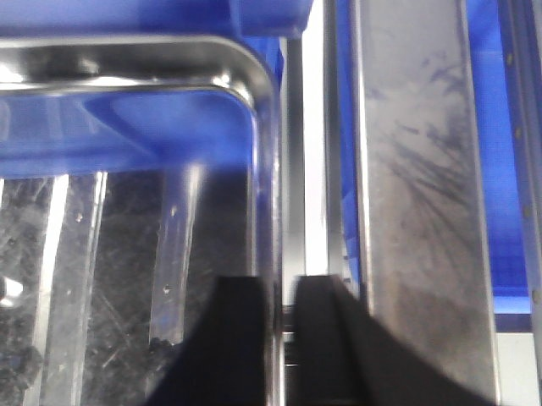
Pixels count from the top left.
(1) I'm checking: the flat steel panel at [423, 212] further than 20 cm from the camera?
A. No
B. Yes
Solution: A
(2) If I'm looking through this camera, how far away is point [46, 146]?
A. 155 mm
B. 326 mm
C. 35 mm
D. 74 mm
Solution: A
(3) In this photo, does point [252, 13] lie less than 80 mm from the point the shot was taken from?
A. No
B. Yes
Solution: A
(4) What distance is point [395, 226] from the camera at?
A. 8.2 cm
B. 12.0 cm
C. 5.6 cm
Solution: B
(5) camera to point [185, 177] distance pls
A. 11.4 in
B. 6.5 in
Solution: B
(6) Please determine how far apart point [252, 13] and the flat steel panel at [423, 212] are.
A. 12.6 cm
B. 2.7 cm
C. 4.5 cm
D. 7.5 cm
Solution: D
